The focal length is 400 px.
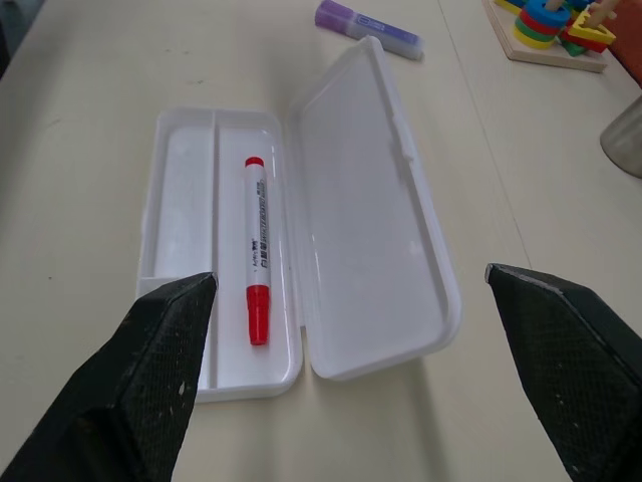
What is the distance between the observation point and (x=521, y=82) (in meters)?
0.438

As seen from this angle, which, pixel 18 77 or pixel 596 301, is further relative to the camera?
pixel 18 77

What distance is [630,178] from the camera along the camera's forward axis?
1.284ft

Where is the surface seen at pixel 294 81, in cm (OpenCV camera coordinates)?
(-2.0, -14.8, 36.2)

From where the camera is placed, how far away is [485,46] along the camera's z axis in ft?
1.515

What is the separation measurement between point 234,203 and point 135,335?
0.210 meters

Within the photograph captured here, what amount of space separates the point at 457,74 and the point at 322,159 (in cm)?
25.4

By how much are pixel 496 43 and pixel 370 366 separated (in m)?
0.458

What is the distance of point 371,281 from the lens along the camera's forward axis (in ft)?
0.641

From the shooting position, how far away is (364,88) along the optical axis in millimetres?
240

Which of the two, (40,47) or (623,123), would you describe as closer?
(40,47)

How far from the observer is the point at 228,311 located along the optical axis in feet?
0.751

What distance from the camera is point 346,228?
0.729 ft

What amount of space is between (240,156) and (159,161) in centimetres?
5.7

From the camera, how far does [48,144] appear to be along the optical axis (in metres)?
0.277

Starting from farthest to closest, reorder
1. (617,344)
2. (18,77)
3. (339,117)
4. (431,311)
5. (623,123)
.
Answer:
(623,123) → (18,77) → (339,117) → (431,311) → (617,344)

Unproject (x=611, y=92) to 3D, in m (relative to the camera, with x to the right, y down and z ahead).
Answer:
(0.355, -0.179, 0.466)

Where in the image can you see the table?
(90, 61)
